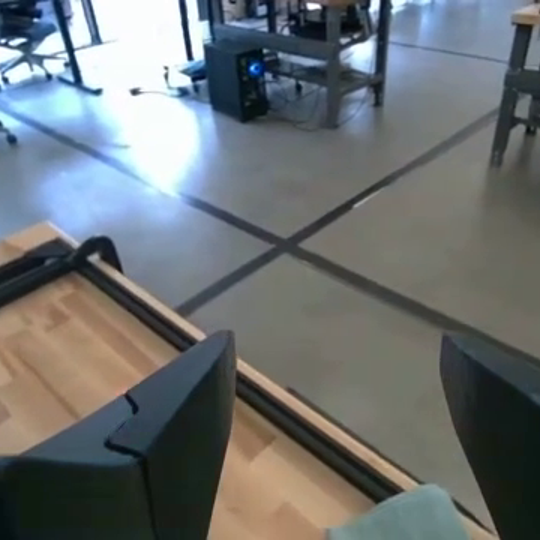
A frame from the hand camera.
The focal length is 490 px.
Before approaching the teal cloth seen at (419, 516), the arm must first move 8.9 cm right and 29.8 cm down.
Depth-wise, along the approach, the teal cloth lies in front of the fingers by 22.7 cm.
